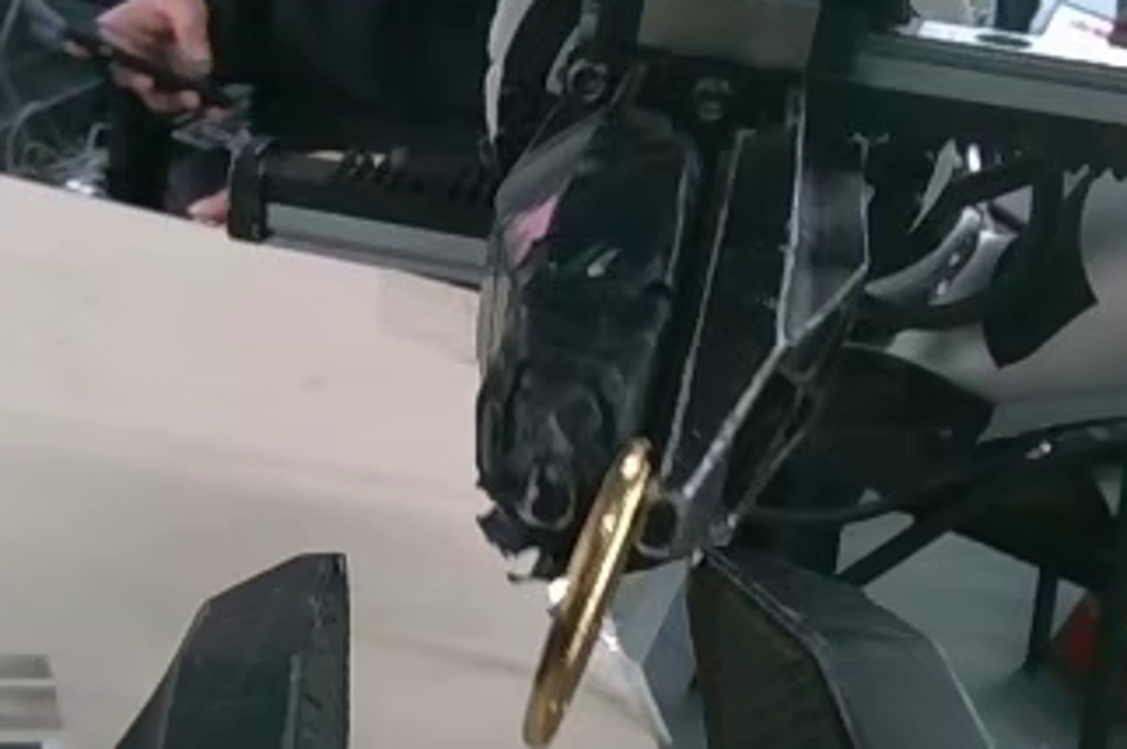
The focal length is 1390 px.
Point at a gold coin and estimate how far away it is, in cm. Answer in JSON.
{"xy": [614, 523], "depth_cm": 9.4}
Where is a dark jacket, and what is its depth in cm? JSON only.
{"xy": [348, 5], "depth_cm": 100.4}
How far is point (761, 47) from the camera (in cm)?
14.8
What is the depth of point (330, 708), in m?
0.077
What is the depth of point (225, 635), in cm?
8.0
